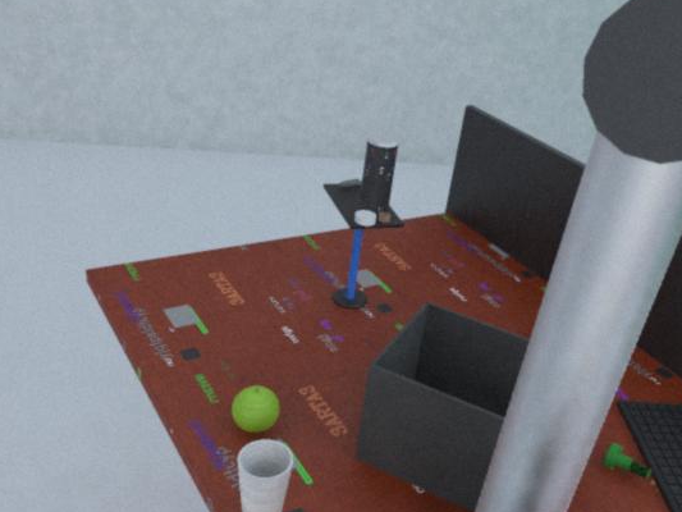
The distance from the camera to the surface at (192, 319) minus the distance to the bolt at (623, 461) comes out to 0.9 feet.
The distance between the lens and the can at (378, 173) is 4.0 feet.
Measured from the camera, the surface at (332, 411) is 3.7 feet away.
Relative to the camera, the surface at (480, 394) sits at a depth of 3.7 feet.
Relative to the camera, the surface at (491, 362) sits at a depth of 3.6 feet.
